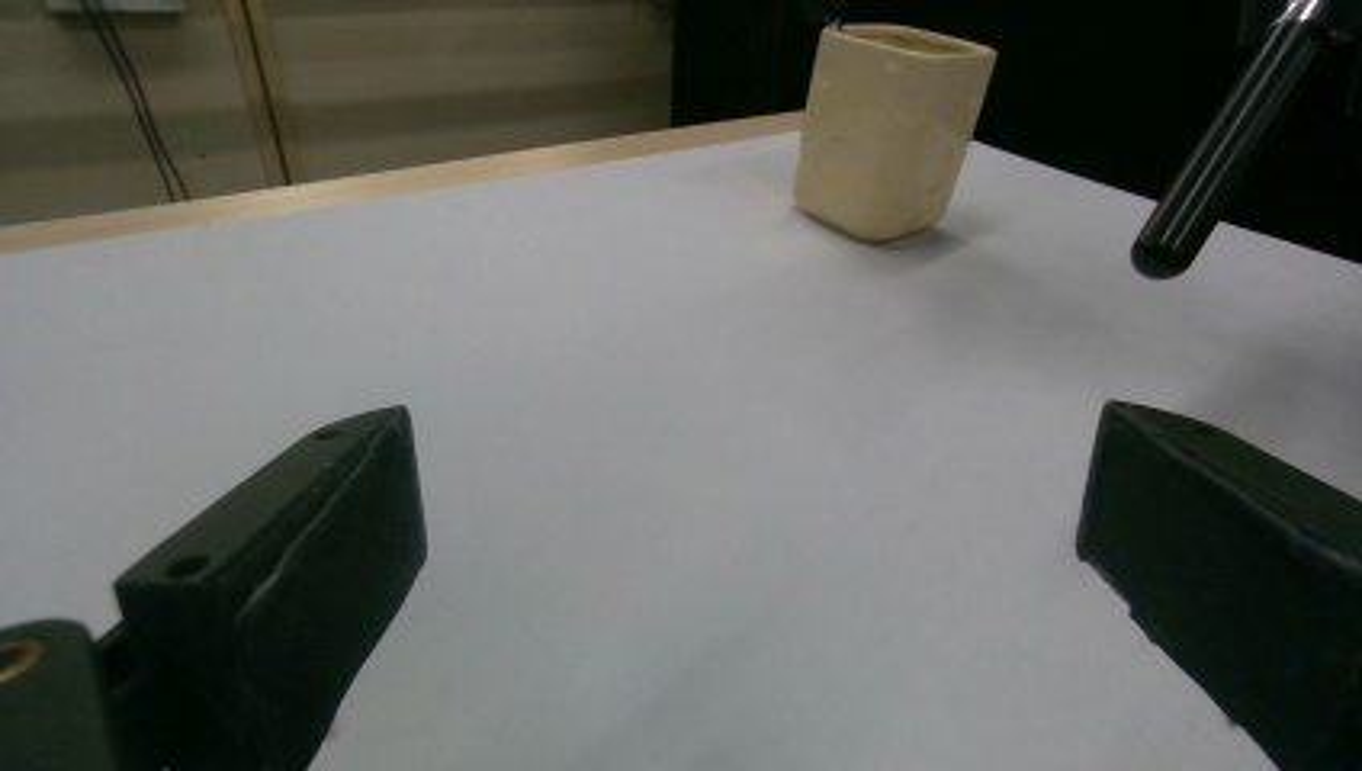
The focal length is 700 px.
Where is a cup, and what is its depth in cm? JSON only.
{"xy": [901, 75], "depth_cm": 36.6}
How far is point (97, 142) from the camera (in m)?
1.14
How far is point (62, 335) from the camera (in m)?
0.28
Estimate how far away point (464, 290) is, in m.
0.33
